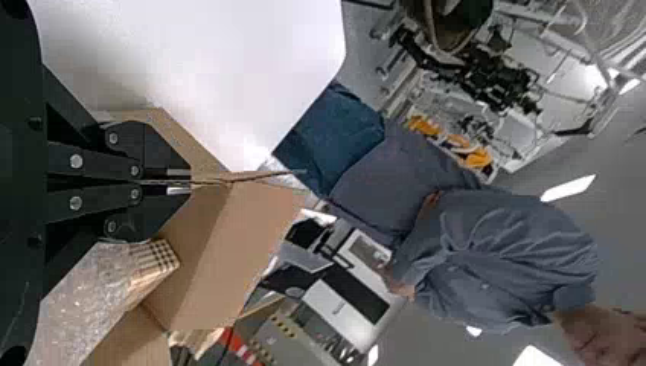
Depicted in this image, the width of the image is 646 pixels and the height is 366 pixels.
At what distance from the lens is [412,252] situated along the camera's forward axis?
0.879 meters

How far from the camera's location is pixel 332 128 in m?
0.982

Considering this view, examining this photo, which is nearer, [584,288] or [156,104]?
[156,104]

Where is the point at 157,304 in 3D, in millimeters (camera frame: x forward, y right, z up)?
(346, -175, -130)

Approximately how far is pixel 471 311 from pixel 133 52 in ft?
3.121

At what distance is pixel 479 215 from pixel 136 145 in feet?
2.780

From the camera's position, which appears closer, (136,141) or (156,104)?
(136,141)

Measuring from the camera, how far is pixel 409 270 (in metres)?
0.895

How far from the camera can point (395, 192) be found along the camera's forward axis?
97.9 cm

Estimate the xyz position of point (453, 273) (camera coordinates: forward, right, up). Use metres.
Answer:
(0.885, 0.350, -0.248)

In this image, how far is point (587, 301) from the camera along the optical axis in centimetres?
76.8

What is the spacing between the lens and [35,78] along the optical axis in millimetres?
90

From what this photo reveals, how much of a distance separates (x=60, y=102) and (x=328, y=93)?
90.1 cm

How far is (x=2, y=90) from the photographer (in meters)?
0.081

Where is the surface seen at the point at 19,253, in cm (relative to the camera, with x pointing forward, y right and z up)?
(8.6, -8.0, -1.9)

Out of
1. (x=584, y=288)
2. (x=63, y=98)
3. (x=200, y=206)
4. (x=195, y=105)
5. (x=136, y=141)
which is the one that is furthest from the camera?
(x=584, y=288)

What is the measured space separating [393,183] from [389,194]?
3.5cm

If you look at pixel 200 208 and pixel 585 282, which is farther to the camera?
pixel 585 282

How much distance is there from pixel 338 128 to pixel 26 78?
912mm

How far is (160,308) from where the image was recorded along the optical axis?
346 mm

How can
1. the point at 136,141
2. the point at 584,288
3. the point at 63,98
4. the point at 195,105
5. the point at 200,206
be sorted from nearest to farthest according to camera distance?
the point at 63,98 < the point at 136,141 < the point at 200,206 < the point at 195,105 < the point at 584,288

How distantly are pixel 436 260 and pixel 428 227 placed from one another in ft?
0.287

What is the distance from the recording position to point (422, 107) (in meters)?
4.828
